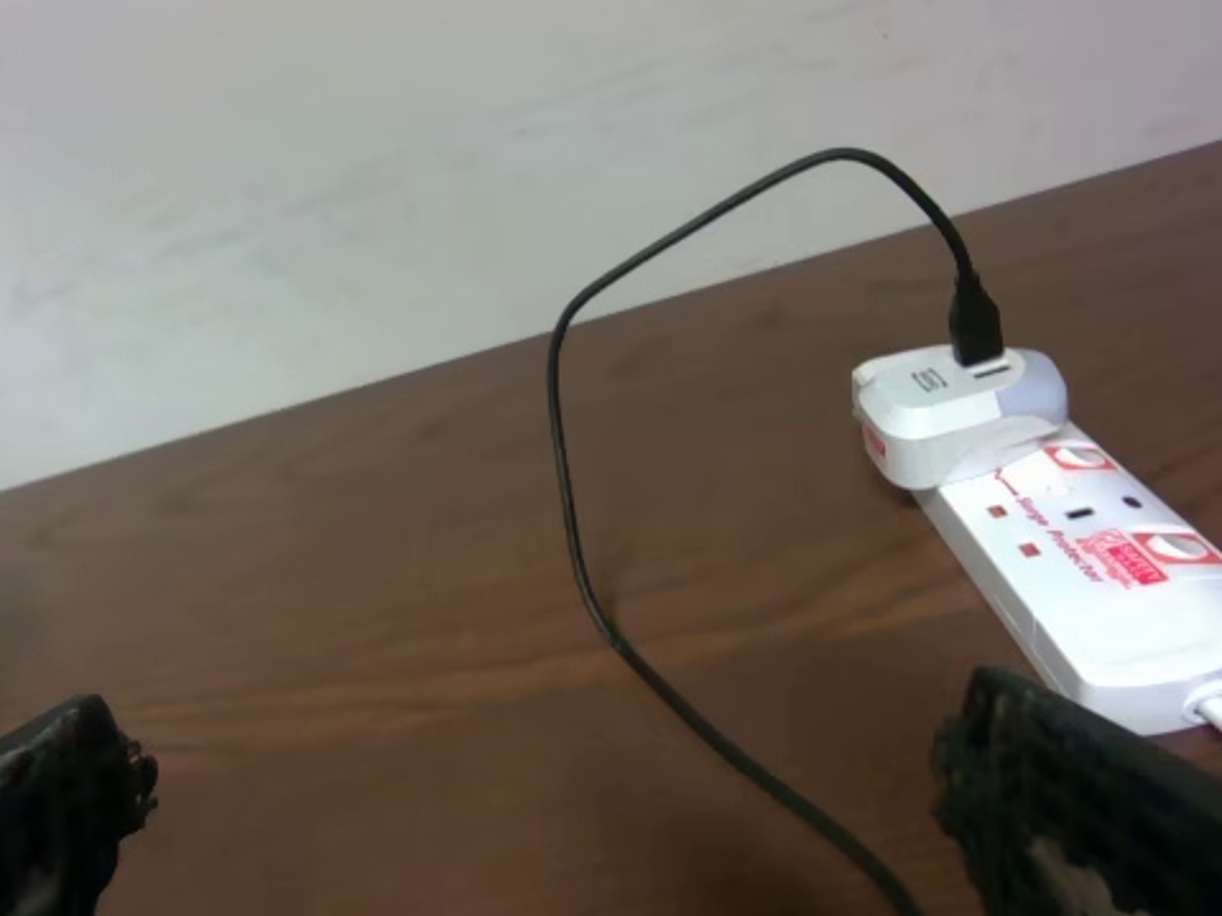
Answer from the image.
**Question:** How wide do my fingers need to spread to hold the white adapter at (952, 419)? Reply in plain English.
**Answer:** About 50 millimeters, judging by the image.

